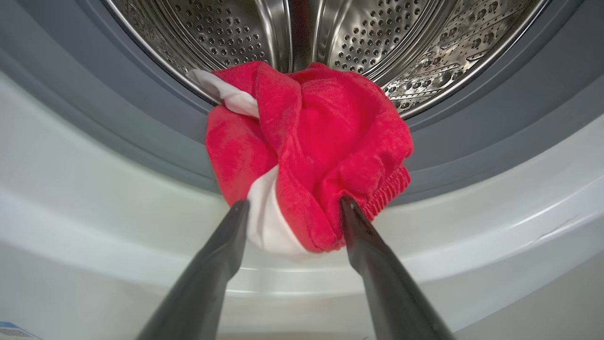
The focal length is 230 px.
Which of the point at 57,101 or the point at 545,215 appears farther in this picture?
the point at 545,215

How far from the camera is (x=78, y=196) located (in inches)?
4.31

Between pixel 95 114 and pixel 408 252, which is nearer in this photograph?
pixel 95 114

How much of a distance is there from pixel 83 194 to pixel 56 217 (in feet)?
0.074

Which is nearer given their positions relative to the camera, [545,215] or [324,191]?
[324,191]

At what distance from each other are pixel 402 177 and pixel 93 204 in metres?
0.155

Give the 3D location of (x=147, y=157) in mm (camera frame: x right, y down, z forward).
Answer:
(-73, -3, 109)

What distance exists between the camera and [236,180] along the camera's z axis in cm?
11.3

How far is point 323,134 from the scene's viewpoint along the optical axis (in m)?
0.121

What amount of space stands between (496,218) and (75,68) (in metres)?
0.241

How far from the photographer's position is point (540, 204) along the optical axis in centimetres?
13.9

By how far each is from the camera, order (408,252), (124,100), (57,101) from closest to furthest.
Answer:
(57,101)
(124,100)
(408,252)

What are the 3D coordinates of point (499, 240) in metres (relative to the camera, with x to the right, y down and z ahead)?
(0.136, 0.052, 0.153)

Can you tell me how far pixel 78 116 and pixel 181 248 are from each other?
90 millimetres

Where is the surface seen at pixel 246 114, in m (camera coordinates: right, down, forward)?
(-0.032, -0.029, 0.137)

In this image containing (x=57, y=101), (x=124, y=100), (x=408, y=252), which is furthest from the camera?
(x=408, y=252)

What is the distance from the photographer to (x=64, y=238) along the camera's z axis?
0.385ft

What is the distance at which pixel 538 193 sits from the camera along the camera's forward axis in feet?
0.441

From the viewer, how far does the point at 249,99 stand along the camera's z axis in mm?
136

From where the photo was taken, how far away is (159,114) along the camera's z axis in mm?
129

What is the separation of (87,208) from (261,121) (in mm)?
99

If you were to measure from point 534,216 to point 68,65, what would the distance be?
26.5 cm

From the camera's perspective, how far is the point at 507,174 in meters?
0.126
